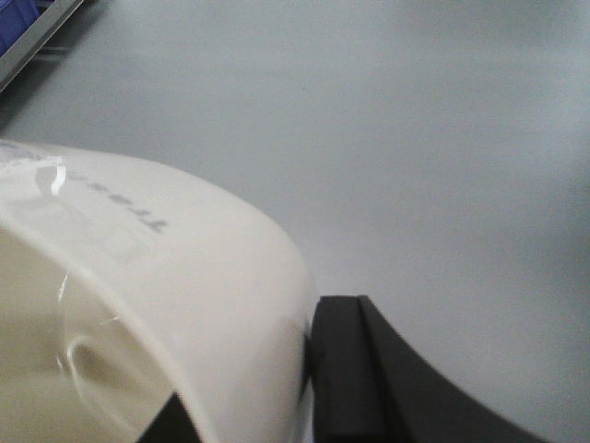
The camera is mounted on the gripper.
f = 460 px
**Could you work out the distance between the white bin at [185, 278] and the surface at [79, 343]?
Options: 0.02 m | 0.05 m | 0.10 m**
0.10 m

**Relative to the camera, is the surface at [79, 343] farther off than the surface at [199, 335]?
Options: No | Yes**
Yes

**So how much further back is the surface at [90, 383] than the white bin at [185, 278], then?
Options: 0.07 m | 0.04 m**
0.07 m

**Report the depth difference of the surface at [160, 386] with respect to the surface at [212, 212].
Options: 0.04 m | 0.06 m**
0.04 m

